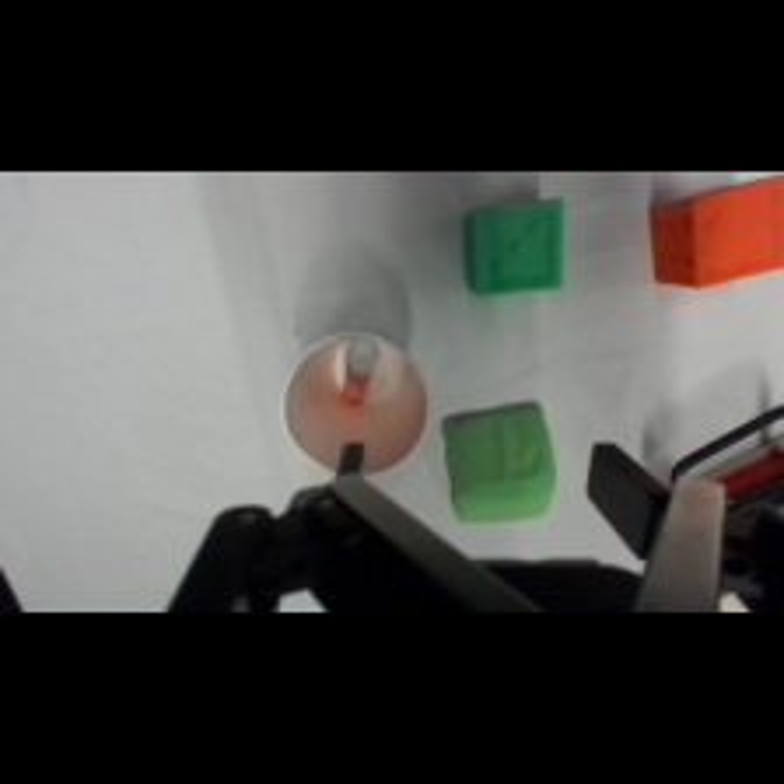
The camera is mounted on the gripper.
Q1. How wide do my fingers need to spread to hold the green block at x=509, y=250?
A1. Roughly 5.9cm.

